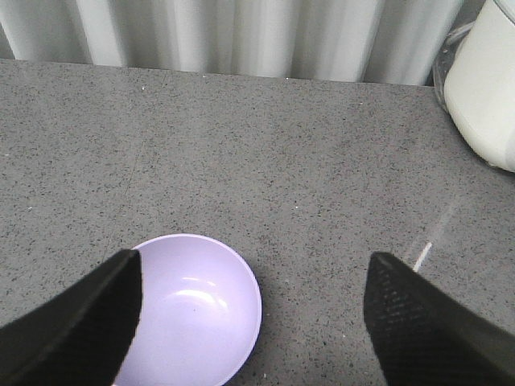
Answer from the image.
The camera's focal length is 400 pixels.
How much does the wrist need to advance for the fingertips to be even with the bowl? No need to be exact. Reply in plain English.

To be level with the bowl, the gripper must still advance 18 cm.

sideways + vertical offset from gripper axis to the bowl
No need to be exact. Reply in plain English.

The planar move that aligns the end effector with the bowl is 5 cm to the left and 18 cm down.

